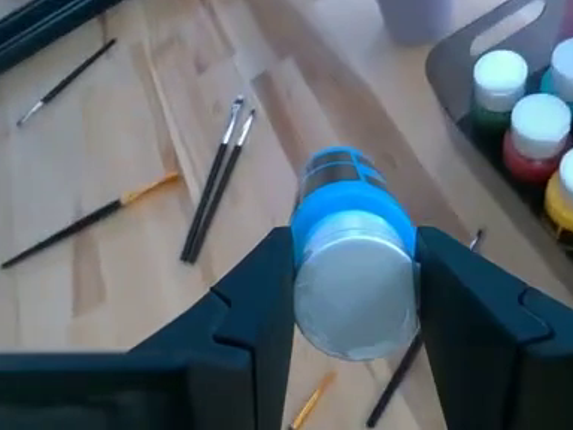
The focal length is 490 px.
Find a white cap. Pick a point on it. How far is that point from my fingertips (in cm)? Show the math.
Where the fingertips would meet: pixel (359, 243), depth: about 10.9 cm
White cap: pixel (539, 114), depth: about 23.4 cm
Forward = object depth - fingertip depth = 23.4 - 10.9 = 12.5 cm
Right of the fingertips: about 9.9 cm
Down from the fingertips: about -4.1 cm
Total distance = sqrt(forward^2 + right^2 + down^2) = sqrt(12.5^2 + 9.9^2 + (-4.1)^2) = 16.5 cm
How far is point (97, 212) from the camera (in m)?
0.424
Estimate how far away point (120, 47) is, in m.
0.533
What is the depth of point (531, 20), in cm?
31.9
